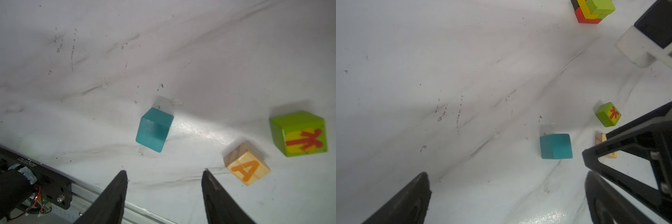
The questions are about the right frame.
Prompt: From the tips of the fingers, how far is it to the green red-marked cube at pixel x=608, y=114?
1) 24.6 cm 2) 14.9 cm 3) 67.1 cm 4) 40.6 cm
Response: 1

Prompt: Do we move right or left to line up with the teal cube at pixel x=555, y=146?
1) left 2) right
Response: 2

Prompt: Ignoring left-right and up-down, how far ahead of the fingers along the tool axis is the teal cube at pixel x=555, y=146?
1) 4.3 cm 2) 20.0 cm 3) 9.3 cm 4) 43.1 cm
Response: 3

